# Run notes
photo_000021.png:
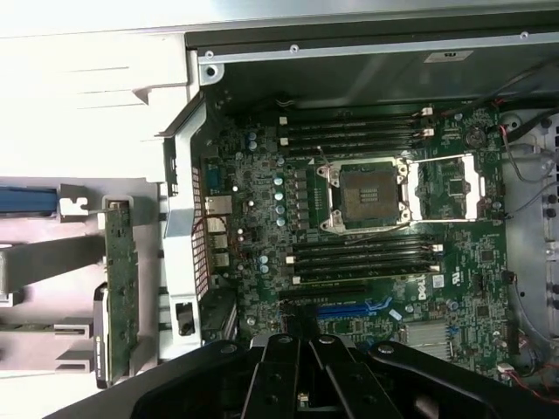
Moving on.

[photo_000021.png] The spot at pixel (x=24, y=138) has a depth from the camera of 367 millimetres.
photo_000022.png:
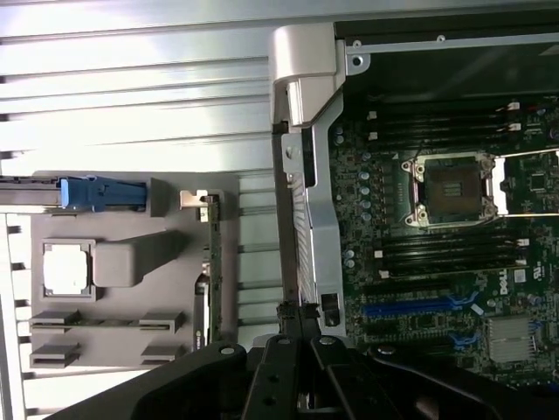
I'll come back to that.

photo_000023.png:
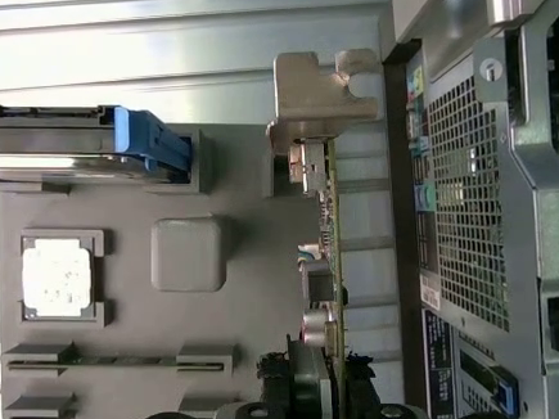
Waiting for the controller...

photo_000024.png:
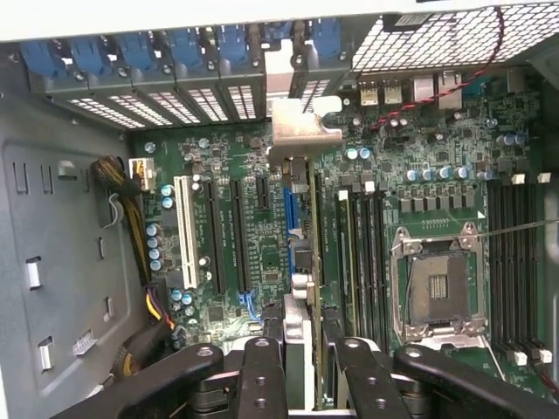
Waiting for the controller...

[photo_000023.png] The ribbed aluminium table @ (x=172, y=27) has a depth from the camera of 347 millimetres.
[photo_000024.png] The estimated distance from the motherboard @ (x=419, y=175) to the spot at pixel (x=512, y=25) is 118 millimetres.
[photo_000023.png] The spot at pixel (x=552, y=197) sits 177 millimetres from the camera.
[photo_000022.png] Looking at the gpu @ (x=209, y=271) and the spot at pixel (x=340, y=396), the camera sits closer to the spot at pixel (x=340, y=396).
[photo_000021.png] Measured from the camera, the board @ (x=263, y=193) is 350 millimetres away.
